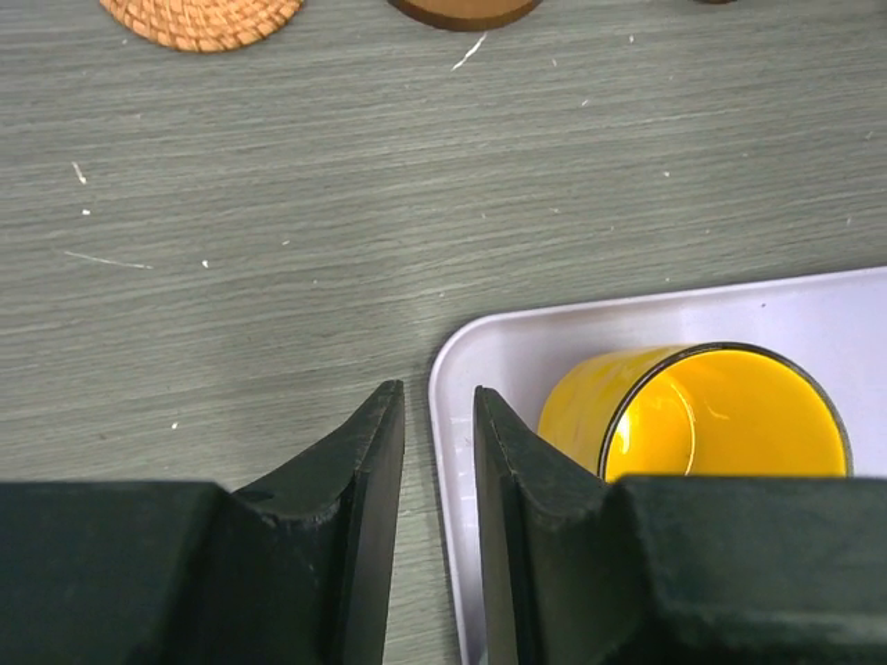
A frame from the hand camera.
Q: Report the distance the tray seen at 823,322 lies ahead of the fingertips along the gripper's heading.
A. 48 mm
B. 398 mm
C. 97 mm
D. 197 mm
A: C. 97 mm
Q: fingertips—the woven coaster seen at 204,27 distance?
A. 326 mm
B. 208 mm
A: B. 208 mm
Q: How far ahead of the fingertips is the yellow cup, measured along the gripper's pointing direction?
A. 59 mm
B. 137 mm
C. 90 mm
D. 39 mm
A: D. 39 mm
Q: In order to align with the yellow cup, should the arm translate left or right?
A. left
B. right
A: B. right
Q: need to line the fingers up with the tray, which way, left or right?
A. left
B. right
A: B. right
